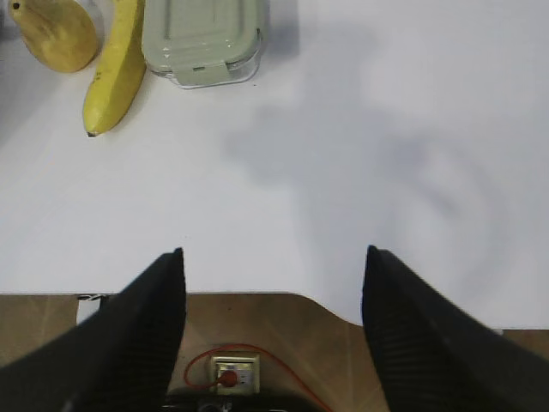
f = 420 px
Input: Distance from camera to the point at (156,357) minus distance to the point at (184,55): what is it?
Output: roughly -25.4 cm
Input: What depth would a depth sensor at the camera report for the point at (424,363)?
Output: roughly 8.0 cm
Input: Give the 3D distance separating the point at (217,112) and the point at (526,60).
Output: roughly 27.2 cm
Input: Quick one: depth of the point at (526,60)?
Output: roughly 35.7 cm
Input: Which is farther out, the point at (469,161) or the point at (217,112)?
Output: the point at (217,112)
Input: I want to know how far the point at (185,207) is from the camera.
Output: roughly 37.3 cm
